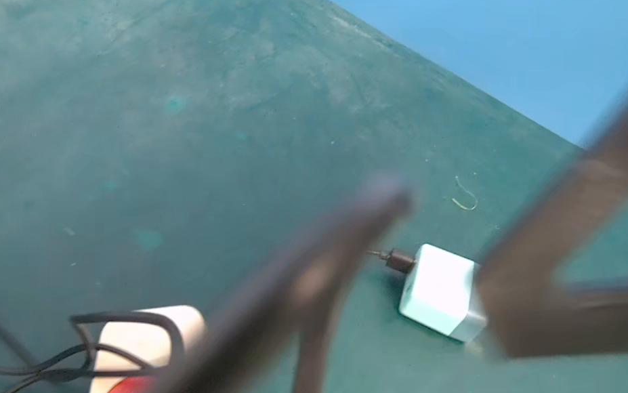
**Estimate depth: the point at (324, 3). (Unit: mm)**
About 455 mm

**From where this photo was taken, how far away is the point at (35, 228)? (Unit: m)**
About 0.237 m

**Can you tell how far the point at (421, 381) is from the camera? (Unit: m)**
About 0.238 m

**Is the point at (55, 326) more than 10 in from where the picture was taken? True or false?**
False

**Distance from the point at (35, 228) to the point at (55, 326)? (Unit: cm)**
About 5.6 cm

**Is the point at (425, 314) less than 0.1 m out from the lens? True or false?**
False

